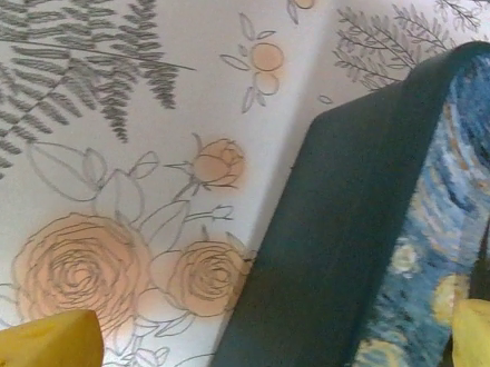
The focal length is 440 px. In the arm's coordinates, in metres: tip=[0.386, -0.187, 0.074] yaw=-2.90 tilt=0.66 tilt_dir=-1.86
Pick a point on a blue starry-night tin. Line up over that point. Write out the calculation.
Blue starry-night tin: at (350, 258)
Where the gripper would land: (207, 286)
Error right in the image ≈ 0.017 m
Error up in the image ≈ 0.014 m
Image right, in the arm's axes = (cos(yaw), sin(yaw)) = (cos(-2.90), sin(-2.90)) = (-0.971, -0.239)
Image up, in the arm's axes = (-sin(yaw), cos(yaw)) = (0.239, -0.971)
Move = error right × image right + error up × image up = 0.017 × (-0.971, -0.239) + 0.014 × (0.239, -0.971) = (-0.013, -0.018) m
Target = tip + move = (0.386, -0.187) + (-0.013, -0.018) = (0.373, -0.205) m
Distance to move = √((-0.013)² + (-0.018)²) = 0.022 m
Already lined up (within 0.02 m)? 0.022 ≥ 0.02, so no
